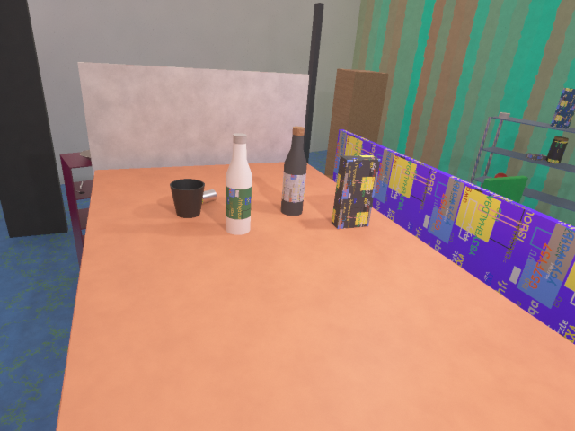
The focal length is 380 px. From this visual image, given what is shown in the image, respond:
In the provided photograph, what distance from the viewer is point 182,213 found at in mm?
948

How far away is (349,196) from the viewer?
933mm

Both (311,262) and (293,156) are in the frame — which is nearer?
(311,262)

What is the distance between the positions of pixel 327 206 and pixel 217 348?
628 millimetres

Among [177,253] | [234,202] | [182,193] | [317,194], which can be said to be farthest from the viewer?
[317,194]

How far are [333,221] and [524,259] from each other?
1.445ft

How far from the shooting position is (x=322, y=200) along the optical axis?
1138mm

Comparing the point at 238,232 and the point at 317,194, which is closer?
the point at 238,232

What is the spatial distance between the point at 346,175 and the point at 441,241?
0.38 m

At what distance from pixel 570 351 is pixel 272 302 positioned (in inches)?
19.28

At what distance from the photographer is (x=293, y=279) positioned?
0.74 meters

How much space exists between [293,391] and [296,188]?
0.57 m

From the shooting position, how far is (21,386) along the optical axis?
4.899 ft

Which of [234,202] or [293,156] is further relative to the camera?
[293,156]

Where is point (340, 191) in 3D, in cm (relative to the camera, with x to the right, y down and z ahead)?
(13.0, -5.9, 93.4)

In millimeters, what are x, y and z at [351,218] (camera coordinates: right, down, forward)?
(164, 8, 963)

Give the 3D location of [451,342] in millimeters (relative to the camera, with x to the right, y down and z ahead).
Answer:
(264, 204, 608)

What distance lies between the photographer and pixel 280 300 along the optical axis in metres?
0.68

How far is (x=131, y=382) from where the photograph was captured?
49.2cm

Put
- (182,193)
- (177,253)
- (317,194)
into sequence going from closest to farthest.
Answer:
(177,253) → (182,193) → (317,194)

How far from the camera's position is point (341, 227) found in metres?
0.96

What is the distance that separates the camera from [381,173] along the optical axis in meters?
1.31

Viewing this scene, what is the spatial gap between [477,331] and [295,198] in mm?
527
